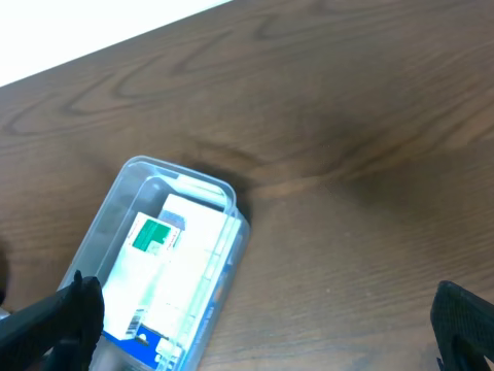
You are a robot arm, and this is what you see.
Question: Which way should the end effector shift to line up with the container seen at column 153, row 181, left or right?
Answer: Left.

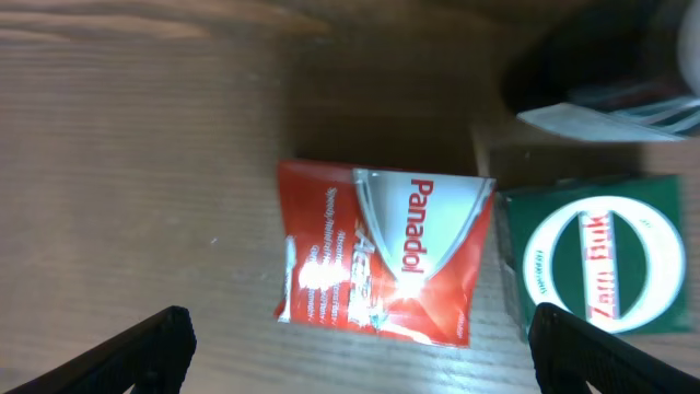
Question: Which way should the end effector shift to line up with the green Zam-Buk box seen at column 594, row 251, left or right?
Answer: Right.

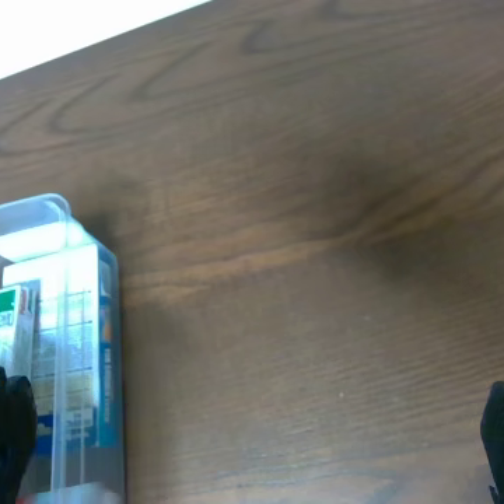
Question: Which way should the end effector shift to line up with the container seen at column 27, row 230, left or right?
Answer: Left.

